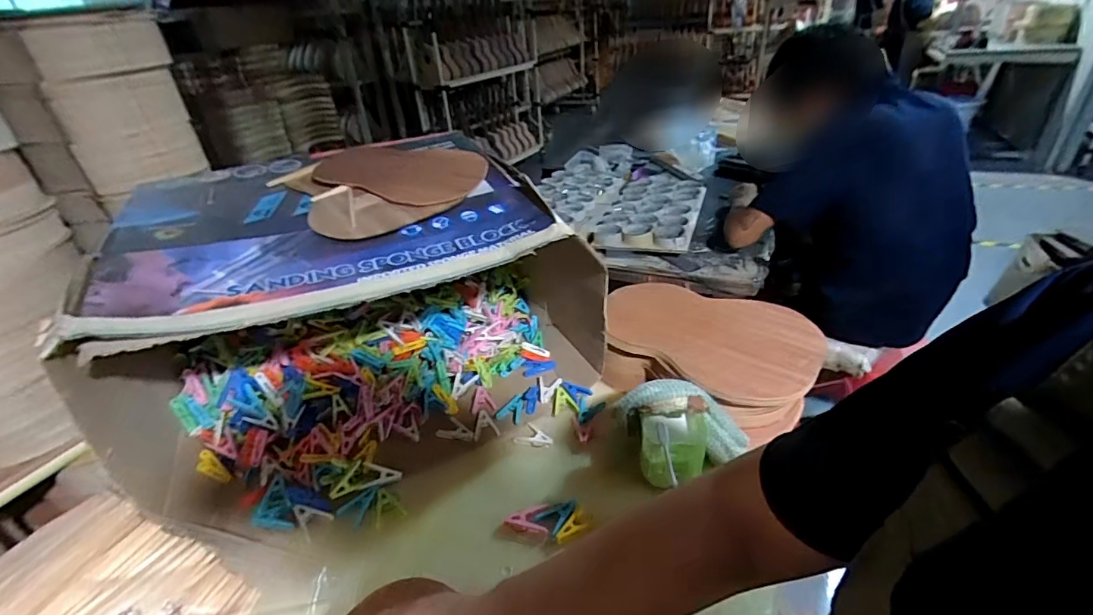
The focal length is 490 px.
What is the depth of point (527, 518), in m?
0.600
